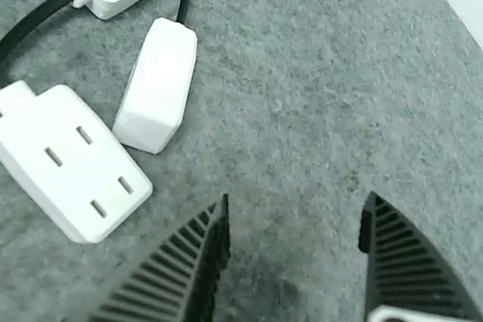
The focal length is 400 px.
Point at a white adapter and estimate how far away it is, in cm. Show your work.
Position in the image: (49, 138)
Endpoints: (3, 89), (122, 220)
Size in pixels = √((122 - 3)² + (220 - 89)²) = 177 px
Real size ≈ 5.7 cm
Distance = focal length · real size / size in pixels = 400 · 5.7 / 177 = 12.9 cm
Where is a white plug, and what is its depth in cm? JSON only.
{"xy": [150, 113], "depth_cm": 14.6}
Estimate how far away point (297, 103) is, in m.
0.235
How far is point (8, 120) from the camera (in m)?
0.126
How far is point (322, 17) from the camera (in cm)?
27.5
